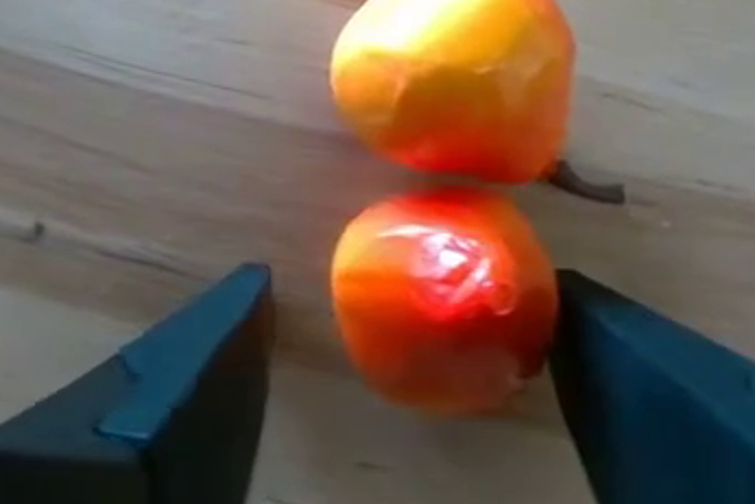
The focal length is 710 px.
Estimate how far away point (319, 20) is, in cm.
10.4
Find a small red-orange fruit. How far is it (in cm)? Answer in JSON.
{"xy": [444, 300], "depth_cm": 7.9}
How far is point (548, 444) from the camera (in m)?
0.105
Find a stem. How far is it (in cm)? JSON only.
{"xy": [585, 186], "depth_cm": 10.7}
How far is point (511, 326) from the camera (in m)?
0.080
